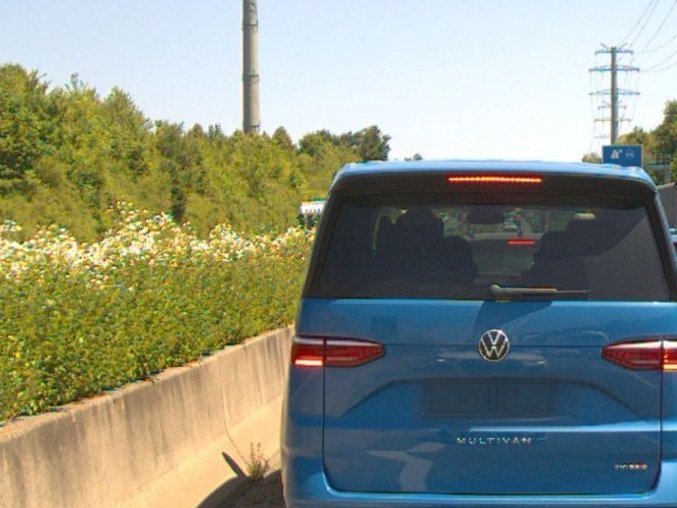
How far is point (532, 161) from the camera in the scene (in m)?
7.50

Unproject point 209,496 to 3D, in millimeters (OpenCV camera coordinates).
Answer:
(-703, 1273, 9180)

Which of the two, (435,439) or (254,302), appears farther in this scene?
(254,302)

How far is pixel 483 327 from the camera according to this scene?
22.7ft

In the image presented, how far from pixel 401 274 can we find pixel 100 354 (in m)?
1.51

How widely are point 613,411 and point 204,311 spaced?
373 centimetres

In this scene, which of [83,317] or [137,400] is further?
[137,400]

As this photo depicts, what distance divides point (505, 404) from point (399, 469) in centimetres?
53

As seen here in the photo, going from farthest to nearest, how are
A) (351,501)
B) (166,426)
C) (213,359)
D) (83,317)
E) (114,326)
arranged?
(213,359), (166,426), (114,326), (83,317), (351,501)

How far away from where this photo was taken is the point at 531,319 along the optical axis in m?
6.89

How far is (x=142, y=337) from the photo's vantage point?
338 inches

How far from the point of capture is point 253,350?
11.8 m

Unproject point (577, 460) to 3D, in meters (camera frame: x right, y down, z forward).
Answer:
(1.01, 0.83, 6.87)

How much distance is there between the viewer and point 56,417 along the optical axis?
7012 mm

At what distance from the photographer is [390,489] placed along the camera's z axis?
273 inches

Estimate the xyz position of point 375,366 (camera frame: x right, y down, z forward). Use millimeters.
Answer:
(159, 455, 6995)

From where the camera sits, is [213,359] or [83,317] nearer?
[83,317]

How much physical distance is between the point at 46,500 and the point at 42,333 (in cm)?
78

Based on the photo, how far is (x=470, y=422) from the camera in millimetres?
6936

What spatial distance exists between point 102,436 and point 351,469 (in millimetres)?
1234

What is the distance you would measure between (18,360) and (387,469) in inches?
64.9

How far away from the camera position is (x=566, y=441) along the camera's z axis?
6.87 metres

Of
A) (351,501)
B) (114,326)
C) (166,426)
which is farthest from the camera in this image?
(166,426)
